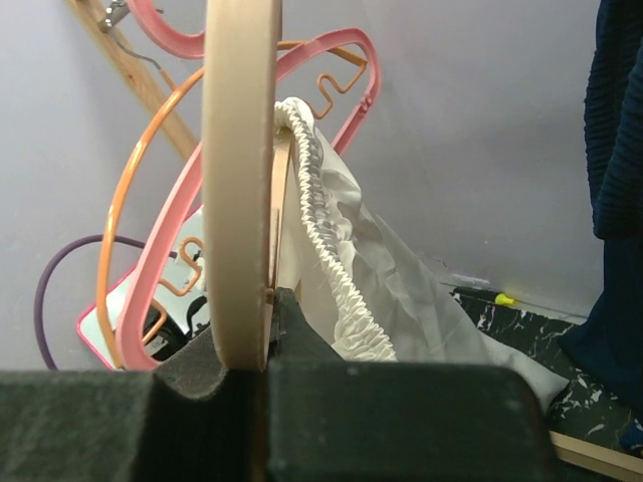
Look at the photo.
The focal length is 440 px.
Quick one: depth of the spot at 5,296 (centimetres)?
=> 66.7 cm.
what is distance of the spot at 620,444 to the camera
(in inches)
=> 17.8 in.
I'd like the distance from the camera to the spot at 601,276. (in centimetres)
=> 53.8 cm.
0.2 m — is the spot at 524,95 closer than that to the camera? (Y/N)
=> N.
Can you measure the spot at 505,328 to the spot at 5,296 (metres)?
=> 0.772 m.
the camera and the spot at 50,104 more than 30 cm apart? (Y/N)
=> Y.
